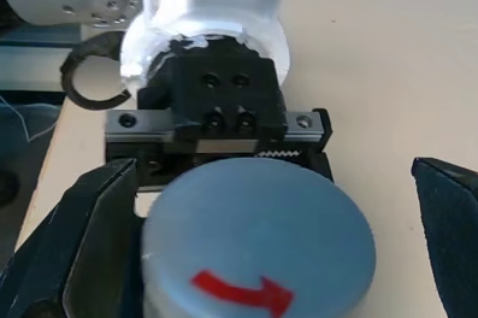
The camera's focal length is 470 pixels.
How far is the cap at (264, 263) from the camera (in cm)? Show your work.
Real span ≈ 4.9 cm
Endpoints: (141, 246), (372, 279)
Span in the image = √((372 − 141)² + (279 − 246)²) = 233 px
Distance from the camera = focal length × real span ÷ span in the image = 470 × 4.9 ÷ 233 = 9.9 cm
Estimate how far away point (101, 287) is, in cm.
9.4
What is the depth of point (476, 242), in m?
0.092
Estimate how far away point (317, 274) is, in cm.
9.8
